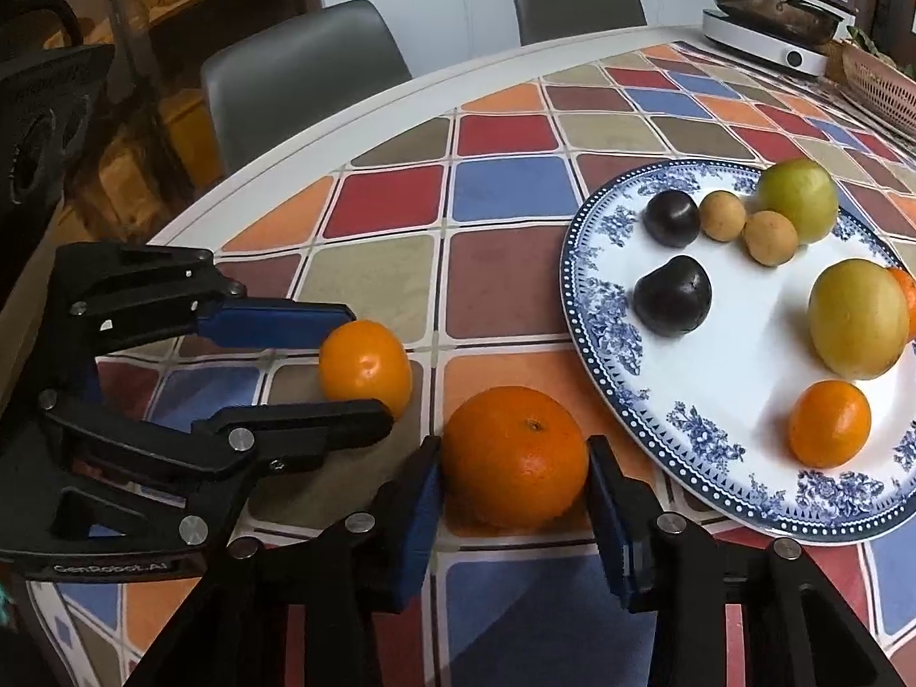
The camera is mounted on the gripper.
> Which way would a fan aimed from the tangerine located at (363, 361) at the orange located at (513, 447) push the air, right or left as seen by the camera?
right
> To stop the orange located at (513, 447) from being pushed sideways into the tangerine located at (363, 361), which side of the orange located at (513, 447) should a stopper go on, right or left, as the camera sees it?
left
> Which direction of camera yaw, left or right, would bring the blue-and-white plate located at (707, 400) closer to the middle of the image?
right
